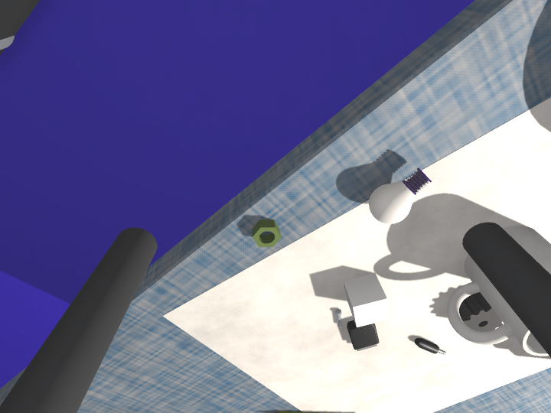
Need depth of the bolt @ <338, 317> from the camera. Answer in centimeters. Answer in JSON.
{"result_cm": 33.9}
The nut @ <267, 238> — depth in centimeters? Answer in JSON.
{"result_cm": 27.4}
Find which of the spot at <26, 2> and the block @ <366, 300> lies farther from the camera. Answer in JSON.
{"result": "spot at <26, 2>"}
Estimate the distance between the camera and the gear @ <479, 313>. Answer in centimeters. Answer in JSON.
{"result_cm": 33.1}
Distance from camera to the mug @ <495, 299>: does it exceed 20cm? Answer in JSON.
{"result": true}
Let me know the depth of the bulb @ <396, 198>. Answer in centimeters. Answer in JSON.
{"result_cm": 24.0}
